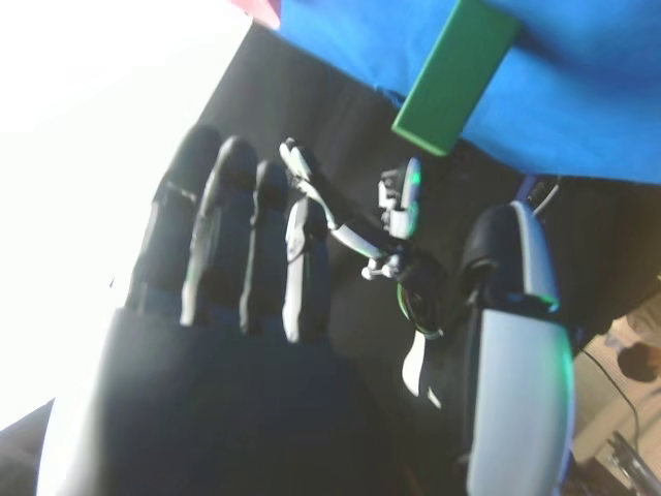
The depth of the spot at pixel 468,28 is 14 centimetres.
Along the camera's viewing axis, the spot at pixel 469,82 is 15 centimetres out.
